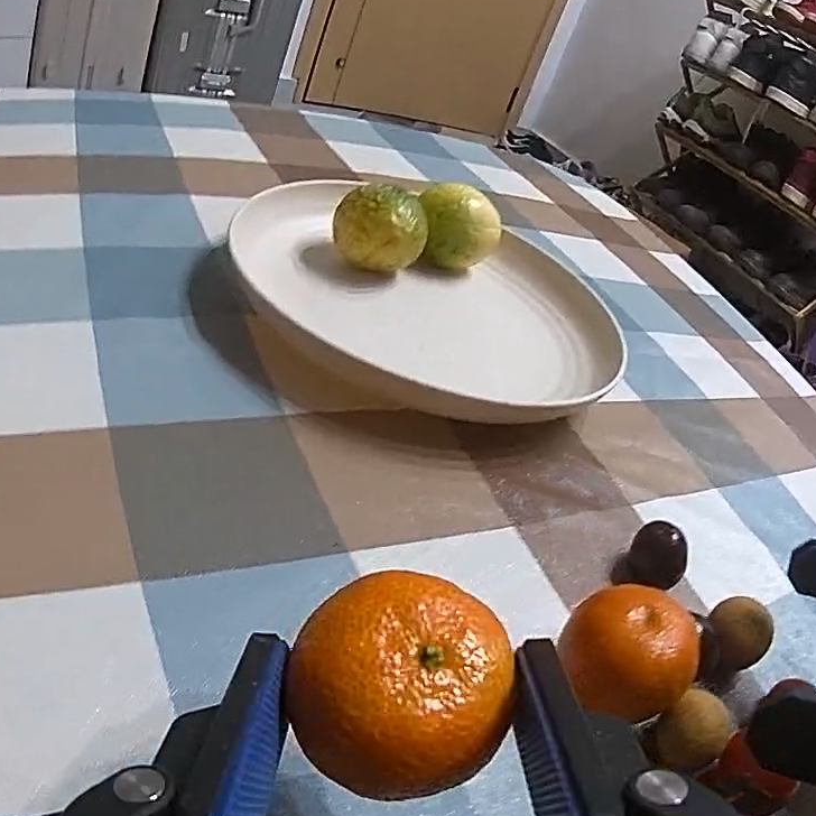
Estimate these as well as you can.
[request] I need the width of the yellow-green fruit @ (377, 224). Answer in inches. Round it.
[reply] 2
[request] The yellow-green fruit @ (377, 224) to the plate @ (508, 341), how far? Answer in inches. Round it.
[reply] 3
